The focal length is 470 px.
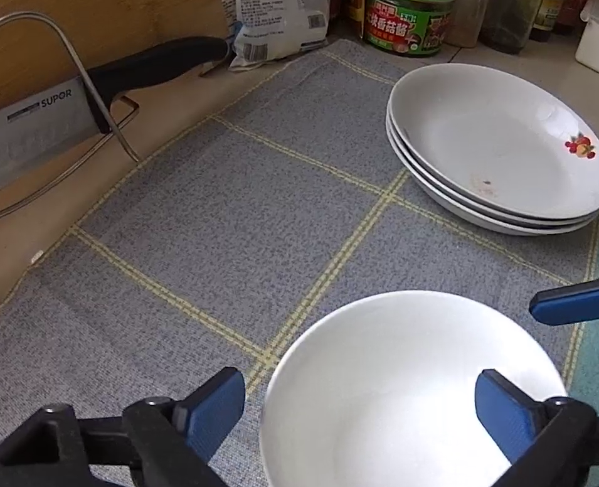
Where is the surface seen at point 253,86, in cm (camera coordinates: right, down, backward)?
(-4.5, -14.5, -41.7)

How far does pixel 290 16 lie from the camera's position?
1.370 feet

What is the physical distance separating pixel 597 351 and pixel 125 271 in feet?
0.994

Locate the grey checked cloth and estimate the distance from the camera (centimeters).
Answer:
[241,221], 30.6 centimeters

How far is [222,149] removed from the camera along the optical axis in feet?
1.156

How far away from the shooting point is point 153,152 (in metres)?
0.345

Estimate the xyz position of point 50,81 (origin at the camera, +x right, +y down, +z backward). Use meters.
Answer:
(-0.160, -0.102, -0.253)

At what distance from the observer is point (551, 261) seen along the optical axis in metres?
0.296

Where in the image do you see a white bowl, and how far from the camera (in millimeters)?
[398, 396], 166 millimeters

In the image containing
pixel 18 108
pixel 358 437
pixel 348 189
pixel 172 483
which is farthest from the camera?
pixel 348 189

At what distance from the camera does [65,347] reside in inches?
9.45

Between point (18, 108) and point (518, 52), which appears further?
point (518, 52)

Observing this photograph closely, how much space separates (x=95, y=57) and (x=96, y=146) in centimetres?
6.2

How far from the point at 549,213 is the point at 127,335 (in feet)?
0.946

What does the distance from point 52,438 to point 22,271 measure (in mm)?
226

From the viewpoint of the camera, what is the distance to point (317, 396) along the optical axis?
160 mm

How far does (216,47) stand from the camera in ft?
1.129

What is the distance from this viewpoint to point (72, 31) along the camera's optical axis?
10.24 inches

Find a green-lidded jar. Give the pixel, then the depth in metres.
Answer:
(411, 10), 0.434 metres
